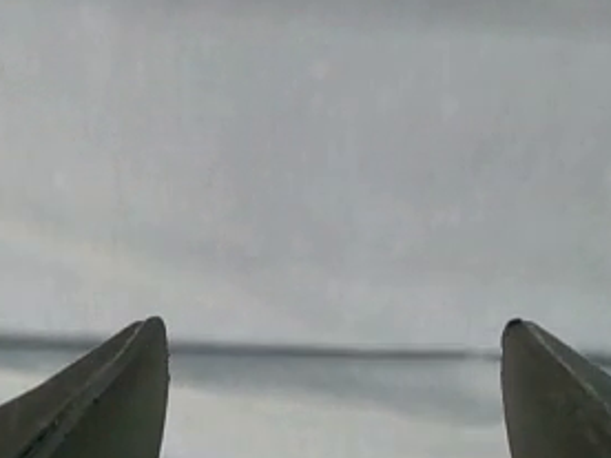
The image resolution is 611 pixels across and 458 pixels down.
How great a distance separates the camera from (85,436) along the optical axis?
10.1cm

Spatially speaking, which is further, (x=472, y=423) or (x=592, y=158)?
(x=472, y=423)

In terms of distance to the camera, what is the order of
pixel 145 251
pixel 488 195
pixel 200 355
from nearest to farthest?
1. pixel 488 195
2. pixel 145 251
3. pixel 200 355

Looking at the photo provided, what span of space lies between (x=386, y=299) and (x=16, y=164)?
4.42 inches

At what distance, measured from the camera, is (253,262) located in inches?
10.11

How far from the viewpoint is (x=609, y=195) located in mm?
228

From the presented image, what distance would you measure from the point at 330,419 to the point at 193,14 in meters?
0.147

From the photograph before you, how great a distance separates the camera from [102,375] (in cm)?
11.4

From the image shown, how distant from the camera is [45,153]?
0.242m

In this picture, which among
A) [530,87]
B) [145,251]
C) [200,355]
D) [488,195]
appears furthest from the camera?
[200,355]

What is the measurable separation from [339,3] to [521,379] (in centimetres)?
11.1

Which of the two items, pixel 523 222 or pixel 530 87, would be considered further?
pixel 523 222

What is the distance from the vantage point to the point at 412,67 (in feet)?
0.701

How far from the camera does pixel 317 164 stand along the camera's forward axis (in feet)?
0.767

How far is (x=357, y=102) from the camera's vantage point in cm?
22.1

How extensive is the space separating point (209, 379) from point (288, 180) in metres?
0.085

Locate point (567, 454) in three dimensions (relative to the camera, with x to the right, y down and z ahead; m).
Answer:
(0.032, 0.027, 0.103)

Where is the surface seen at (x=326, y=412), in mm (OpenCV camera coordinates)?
(7, 62, 292)

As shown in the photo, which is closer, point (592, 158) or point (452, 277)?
point (592, 158)

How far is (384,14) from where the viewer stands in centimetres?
20.6

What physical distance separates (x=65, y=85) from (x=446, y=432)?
0.542 ft

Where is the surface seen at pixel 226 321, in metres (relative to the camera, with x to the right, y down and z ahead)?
(-0.024, 0.029, 0.272)

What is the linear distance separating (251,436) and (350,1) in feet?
0.533
